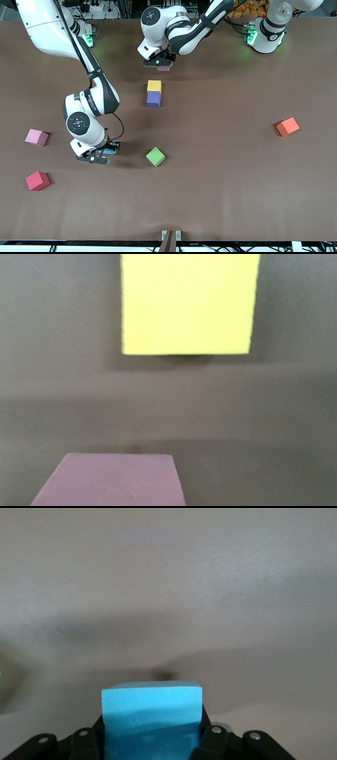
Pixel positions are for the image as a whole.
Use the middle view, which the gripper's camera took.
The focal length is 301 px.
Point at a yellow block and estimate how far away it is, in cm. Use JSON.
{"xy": [192, 291], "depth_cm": 14.0}
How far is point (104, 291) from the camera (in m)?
0.199
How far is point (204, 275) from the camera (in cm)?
13.7
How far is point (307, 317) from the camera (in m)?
0.196
